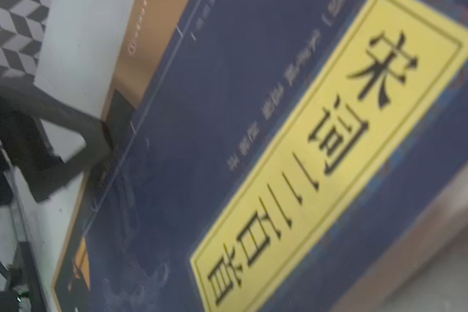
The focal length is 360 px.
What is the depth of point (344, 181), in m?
0.080
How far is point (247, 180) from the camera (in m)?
0.104
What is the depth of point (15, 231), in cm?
44.2
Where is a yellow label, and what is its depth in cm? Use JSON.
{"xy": [395, 61], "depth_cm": 7.6}
